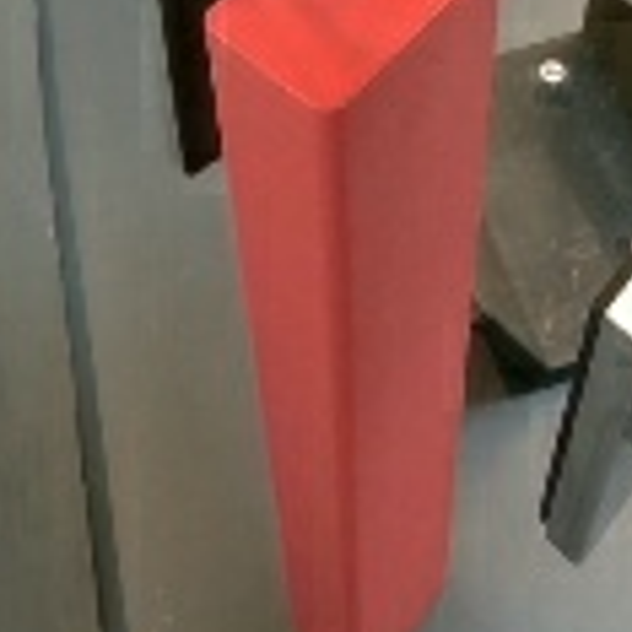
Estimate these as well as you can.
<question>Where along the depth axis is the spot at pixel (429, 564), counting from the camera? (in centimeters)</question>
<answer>22</answer>
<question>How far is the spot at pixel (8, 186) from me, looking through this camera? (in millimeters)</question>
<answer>309</answer>
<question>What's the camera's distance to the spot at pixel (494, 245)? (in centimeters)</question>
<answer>30</answer>
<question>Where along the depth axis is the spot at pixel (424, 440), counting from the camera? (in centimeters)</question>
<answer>18</answer>
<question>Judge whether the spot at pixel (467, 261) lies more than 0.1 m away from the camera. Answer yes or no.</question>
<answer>yes</answer>
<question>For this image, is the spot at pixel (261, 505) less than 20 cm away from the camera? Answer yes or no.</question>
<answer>no</answer>
